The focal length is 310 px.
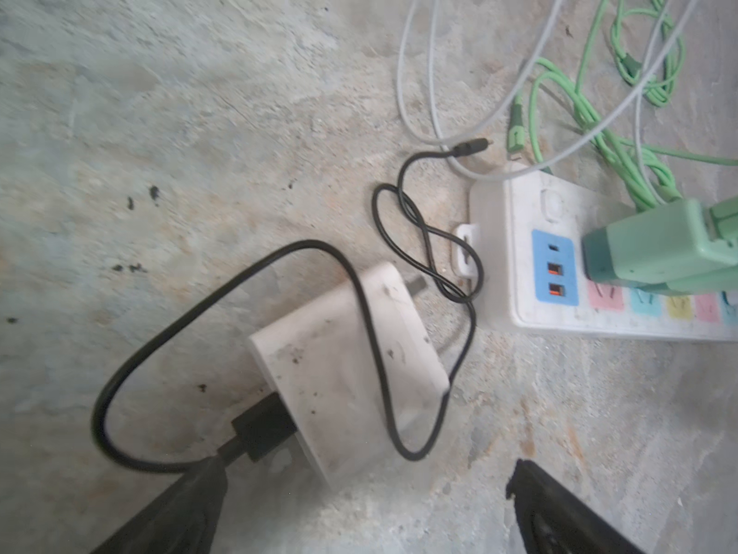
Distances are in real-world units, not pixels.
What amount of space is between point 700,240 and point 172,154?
21.4 cm

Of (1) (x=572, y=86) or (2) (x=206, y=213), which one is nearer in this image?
(2) (x=206, y=213)

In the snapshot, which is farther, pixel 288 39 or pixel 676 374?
pixel 676 374

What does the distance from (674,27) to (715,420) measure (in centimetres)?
36.7

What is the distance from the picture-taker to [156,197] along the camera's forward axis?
0.115 m

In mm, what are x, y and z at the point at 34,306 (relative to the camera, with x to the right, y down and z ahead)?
(-103, 8, 95)

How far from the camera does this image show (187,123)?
0.124 meters

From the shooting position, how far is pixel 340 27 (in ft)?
0.536

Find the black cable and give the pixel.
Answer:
(308, 243)

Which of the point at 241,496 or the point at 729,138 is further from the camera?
the point at 729,138

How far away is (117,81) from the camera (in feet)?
0.382

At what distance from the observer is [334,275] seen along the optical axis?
13.9 cm

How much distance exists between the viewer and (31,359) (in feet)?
0.304

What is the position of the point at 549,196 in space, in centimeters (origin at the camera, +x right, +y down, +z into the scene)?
(9.4, -3.8, 16.2)

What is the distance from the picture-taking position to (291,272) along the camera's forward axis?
0.131m

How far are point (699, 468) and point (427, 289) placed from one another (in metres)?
0.291

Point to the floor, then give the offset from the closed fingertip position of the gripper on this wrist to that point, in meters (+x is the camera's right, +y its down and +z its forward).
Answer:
(133, 143), offset (-0.085, -0.101, 0.024)

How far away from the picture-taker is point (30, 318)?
0.310 feet

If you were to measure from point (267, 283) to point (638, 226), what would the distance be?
172 millimetres
